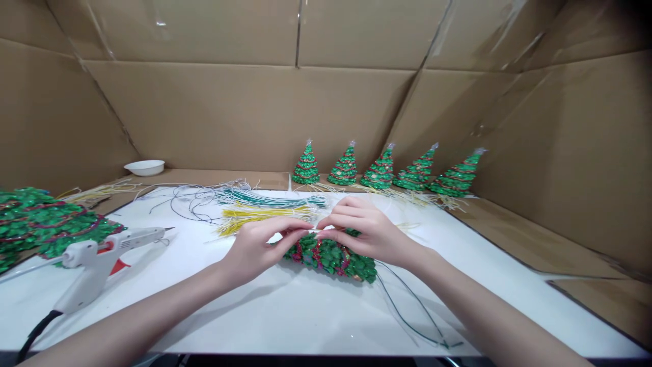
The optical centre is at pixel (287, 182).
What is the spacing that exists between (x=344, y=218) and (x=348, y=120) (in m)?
0.54

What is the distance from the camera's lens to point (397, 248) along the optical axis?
172 millimetres

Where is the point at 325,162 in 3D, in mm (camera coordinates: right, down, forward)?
(155, -108, 646)

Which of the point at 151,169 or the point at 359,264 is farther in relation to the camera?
the point at 151,169

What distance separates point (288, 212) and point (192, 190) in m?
0.33

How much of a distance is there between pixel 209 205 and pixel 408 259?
1.379 ft

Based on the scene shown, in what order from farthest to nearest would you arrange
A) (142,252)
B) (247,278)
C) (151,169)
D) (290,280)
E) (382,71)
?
(151,169), (382,71), (142,252), (290,280), (247,278)

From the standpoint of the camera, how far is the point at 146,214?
0.39m

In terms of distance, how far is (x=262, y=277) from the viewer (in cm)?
24.8

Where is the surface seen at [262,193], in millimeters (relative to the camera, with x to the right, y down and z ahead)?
(-76, 45, 493)

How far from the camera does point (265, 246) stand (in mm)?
187

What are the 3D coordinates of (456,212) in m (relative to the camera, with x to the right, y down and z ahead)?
(0.435, 0.103, 0.408)

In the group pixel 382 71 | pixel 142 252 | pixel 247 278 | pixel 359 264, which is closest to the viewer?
pixel 247 278

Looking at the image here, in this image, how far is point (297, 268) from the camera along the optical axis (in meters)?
0.26

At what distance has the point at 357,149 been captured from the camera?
62.5cm

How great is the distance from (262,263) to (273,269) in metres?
0.11

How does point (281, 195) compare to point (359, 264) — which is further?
point (281, 195)

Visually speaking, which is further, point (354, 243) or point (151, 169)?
point (151, 169)

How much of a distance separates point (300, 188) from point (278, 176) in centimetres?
13.6

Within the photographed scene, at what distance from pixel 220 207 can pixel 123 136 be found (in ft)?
1.69

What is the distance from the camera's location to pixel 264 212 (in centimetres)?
36.5

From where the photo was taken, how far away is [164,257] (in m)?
0.28

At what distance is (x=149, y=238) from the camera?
0.27 m
